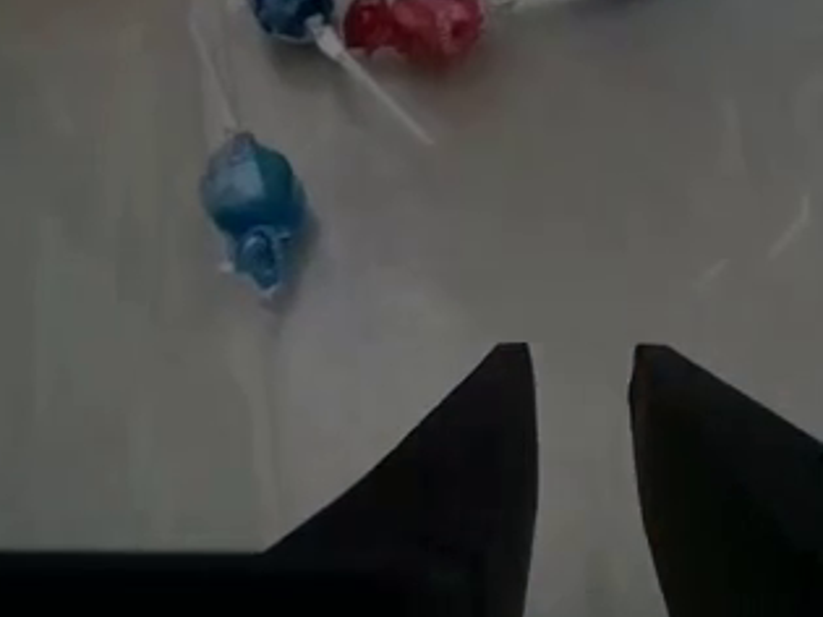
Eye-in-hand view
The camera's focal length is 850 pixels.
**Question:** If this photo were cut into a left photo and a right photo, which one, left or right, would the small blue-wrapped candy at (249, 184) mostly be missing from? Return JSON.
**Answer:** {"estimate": "right"}

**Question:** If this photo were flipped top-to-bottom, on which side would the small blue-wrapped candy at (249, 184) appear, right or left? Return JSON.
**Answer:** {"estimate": "left"}

